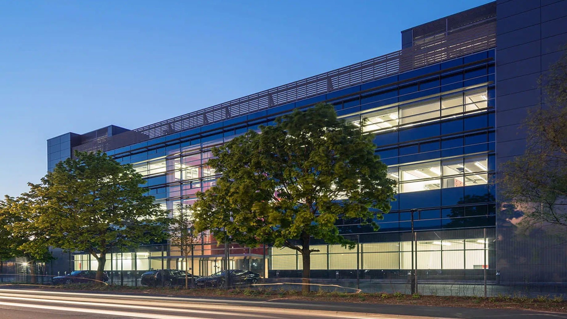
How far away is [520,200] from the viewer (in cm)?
1981

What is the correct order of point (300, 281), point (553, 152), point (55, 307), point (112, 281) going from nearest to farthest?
point (553, 152), point (55, 307), point (300, 281), point (112, 281)

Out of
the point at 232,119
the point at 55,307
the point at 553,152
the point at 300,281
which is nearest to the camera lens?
the point at 553,152

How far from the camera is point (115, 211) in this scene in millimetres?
40219

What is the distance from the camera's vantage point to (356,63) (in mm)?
45281

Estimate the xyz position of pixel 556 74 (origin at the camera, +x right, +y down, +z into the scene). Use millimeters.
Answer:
(9688, -3005, 18984)

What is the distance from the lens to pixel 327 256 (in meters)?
43.3

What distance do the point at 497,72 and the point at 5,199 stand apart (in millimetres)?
42755

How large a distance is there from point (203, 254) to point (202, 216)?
24.7 metres

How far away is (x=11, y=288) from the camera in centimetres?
4534

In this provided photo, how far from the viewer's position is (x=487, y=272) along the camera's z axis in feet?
112

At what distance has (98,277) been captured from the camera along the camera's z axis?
4169 centimetres

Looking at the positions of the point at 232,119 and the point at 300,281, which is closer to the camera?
the point at 300,281

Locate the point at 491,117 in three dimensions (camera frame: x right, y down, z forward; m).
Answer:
(14.39, -2.90, 37.00)

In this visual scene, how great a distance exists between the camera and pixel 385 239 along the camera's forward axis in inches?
1615

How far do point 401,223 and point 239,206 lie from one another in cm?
1784

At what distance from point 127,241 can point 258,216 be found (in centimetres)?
1860

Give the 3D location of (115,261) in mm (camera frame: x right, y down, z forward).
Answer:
(-19278, 11641, 61281)

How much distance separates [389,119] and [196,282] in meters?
19.3

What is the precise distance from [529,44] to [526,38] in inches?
17.5

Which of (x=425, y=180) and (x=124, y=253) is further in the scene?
(x=124, y=253)

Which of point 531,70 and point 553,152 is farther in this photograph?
point 531,70

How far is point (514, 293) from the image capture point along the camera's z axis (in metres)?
21.4
